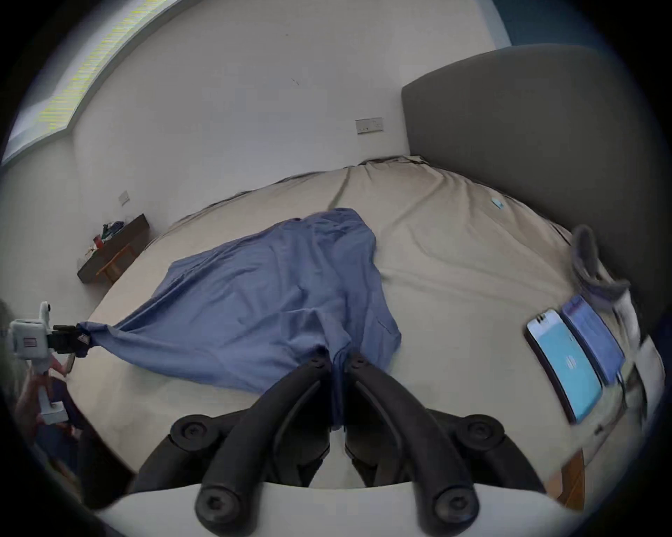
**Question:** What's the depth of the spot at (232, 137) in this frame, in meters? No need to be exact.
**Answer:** 1.03m.

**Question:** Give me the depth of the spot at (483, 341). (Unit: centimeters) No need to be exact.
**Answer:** 19cm.

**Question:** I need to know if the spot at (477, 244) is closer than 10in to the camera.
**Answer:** No.

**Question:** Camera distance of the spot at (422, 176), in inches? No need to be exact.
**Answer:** 29in.

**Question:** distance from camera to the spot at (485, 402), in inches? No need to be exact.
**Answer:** 5in.

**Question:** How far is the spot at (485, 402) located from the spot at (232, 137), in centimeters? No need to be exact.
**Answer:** 160cm.

